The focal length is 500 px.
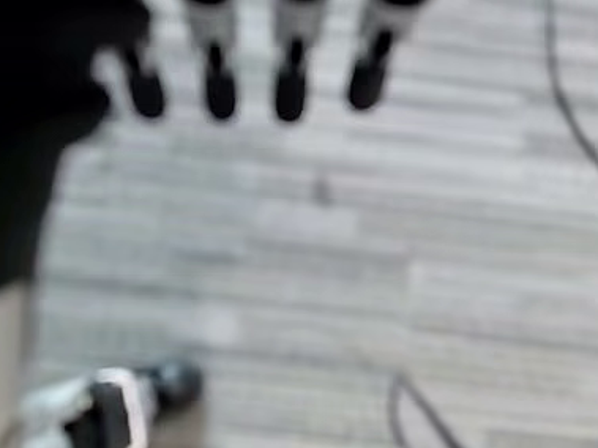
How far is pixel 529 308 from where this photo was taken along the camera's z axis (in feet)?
2.104

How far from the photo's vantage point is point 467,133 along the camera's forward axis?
2.269 ft

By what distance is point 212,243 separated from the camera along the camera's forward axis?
615 mm

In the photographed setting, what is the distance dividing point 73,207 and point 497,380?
55.6 cm

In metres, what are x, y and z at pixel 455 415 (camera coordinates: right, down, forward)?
(0.179, 0.220, 0.600)

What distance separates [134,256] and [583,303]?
1.836ft

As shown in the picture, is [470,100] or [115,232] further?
[470,100]

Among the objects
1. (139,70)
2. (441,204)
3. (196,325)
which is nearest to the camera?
(139,70)

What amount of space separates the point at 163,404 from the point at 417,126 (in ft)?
1.550

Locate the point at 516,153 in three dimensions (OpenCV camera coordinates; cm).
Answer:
(29.6, -9.7, 69.2)

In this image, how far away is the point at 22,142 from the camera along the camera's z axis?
0.222 feet

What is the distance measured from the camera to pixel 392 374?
0.602m

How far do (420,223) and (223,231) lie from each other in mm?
253

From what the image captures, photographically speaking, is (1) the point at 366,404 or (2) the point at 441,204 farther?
(2) the point at 441,204

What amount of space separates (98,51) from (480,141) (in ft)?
2.264

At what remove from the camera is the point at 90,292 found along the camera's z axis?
58.4 centimetres

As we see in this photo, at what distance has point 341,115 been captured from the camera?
0.677 m

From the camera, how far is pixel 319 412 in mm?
582

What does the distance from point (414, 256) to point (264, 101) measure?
285mm

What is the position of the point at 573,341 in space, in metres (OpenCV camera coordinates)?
(0.334, 0.142, 0.638)

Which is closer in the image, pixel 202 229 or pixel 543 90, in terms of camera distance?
pixel 202 229

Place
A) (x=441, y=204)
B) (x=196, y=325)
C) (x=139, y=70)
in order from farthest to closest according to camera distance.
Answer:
(x=441, y=204) → (x=196, y=325) → (x=139, y=70)

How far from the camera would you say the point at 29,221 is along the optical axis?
0.294ft
